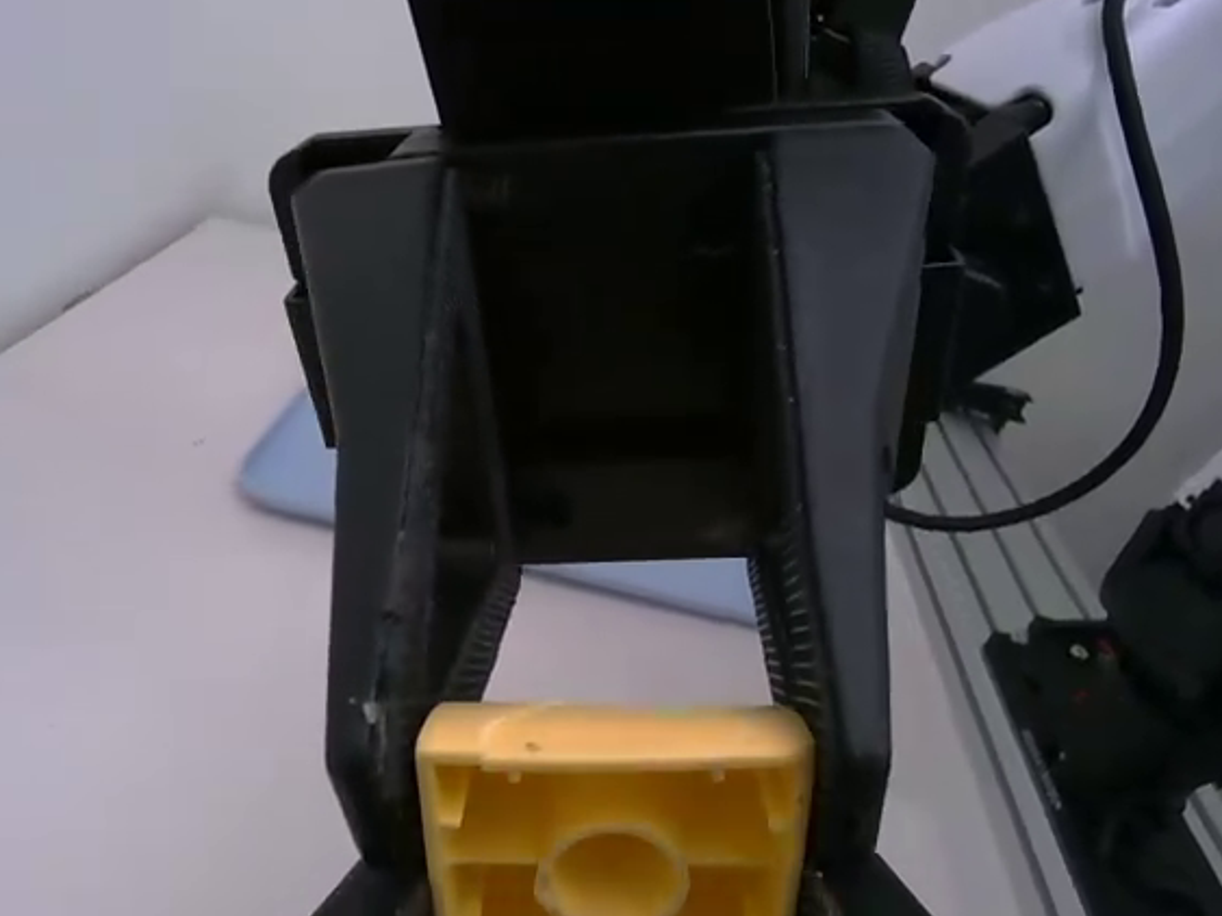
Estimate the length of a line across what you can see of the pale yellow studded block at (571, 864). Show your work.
Real size ≈ 3.2 cm
Endpoints: (428, 864), (799, 864)
Size in the image = 799 - 428 = 371 px
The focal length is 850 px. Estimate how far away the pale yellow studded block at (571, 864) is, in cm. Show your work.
Distance = focal length · real size / size in the image = 850 · 3.2 / 371 = 7.3 cm
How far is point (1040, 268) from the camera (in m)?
0.22
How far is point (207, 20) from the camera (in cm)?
73.0
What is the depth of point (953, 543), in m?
0.66
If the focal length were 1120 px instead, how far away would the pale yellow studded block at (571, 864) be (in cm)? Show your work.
Distance = focal length · real size / size in the image = 1120 · 3.2 / 371 = 9.7 cm
